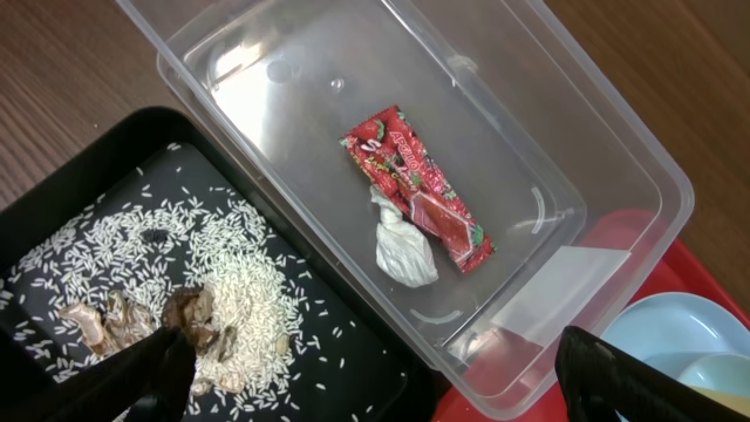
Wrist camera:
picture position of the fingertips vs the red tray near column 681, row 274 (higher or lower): Lower
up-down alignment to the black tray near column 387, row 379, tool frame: Down by 16.0 cm
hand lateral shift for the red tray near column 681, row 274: Right by 26.6 cm
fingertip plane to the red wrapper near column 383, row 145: 20.2 cm
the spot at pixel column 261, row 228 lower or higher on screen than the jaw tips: Higher
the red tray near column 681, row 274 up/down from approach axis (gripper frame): Down by 12.1 cm
